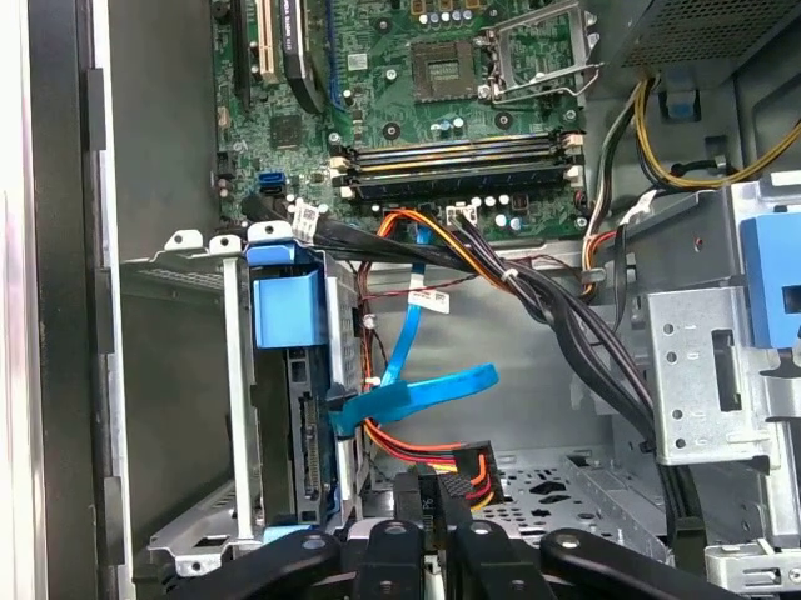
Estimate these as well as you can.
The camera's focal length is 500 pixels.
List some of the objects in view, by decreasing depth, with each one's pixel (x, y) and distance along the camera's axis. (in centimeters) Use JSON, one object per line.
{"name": "green motherboard", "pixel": [407, 119], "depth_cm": 33.2}
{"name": "metal cpu socket bracket", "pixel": [503, 86], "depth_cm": 32.5}
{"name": "black cable bundle", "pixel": [606, 168], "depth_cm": 32.0}
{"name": "yellow cable", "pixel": [765, 161], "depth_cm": 26.3}
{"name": "black cable bundle", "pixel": [338, 236], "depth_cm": 26.2}
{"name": "black cable bundle", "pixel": [546, 300], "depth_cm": 26.0}
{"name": "blue plastic latch", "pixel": [288, 311], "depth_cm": 18.7}
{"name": "blue plastic latch", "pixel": [278, 254], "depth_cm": 18.4}
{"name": "blue plastic latch", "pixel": [272, 534], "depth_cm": 17.8}
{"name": "blue plastic latch", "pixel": [771, 243], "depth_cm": 16.5}

